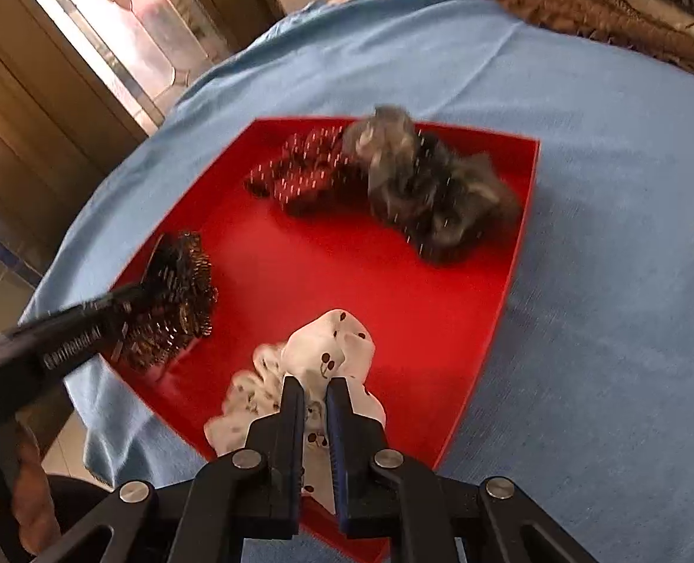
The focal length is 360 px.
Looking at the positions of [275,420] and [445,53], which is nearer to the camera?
[275,420]

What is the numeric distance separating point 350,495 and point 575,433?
123 millimetres

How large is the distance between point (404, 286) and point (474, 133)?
10.9 centimetres

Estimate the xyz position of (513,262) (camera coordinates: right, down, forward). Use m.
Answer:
(0.076, -0.009, 0.152)

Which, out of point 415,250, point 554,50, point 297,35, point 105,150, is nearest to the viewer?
point 415,250

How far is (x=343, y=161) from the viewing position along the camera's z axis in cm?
21.0

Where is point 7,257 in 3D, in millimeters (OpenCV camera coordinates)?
(-823, -71, 597)

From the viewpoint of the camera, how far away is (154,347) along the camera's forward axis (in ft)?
0.609

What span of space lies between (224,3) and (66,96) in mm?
518

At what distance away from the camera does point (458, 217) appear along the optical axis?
180 millimetres

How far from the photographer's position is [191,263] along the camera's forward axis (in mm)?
205

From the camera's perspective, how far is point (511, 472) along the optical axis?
0.132 m

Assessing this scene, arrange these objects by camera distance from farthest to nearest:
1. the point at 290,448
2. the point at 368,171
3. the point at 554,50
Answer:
the point at 554,50 → the point at 368,171 → the point at 290,448

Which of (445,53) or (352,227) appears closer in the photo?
(352,227)

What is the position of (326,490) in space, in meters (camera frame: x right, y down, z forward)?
(-0.006, 0.073, 0.112)

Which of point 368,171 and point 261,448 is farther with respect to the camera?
point 368,171

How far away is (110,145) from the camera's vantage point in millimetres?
725

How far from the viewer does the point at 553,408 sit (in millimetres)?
141

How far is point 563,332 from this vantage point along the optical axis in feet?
0.524

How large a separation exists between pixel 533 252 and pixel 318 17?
1.708 feet

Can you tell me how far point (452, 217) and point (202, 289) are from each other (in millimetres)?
148

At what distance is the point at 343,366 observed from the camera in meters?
0.129

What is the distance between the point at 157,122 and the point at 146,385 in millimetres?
868
